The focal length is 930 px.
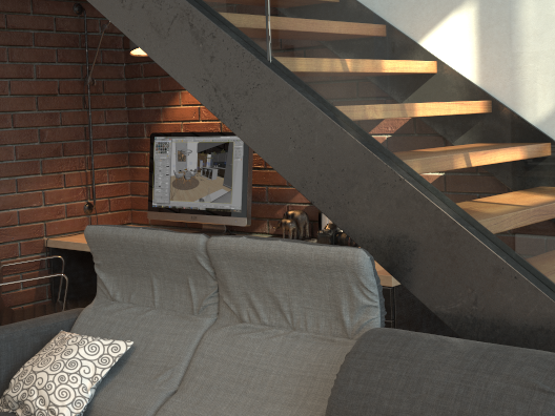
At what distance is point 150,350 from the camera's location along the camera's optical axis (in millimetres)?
3153

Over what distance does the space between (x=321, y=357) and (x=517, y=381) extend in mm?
670

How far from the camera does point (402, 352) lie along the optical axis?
2484mm

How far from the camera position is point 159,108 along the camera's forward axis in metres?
5.13

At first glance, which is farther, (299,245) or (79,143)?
(79,143)

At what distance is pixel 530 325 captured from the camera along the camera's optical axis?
250 cm

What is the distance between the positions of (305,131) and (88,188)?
2.48 m

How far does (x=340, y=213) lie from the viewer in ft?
9.42

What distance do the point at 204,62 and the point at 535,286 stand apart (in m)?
1.37

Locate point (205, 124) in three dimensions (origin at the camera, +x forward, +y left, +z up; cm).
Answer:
(490, 38, 44)

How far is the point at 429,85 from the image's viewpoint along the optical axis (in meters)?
2.67

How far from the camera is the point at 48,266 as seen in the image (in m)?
4.95

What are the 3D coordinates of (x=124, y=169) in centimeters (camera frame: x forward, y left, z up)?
(531, 87, 22)

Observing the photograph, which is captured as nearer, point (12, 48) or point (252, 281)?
point (252, 281)

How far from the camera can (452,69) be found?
8.58ft

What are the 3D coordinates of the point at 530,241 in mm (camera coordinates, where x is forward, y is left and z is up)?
(2519, -682, -89)

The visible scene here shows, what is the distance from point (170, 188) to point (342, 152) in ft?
7.10

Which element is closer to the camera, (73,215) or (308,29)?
(308,29)

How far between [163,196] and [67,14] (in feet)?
3.65

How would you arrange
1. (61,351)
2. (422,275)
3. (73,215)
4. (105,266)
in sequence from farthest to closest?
(73,215) > (105,266) > (61,351) > (422,275)

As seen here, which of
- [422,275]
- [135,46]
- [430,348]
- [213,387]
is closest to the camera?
[430,348]

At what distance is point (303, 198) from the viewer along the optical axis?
452 centimetres

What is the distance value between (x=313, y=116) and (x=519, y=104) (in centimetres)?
67
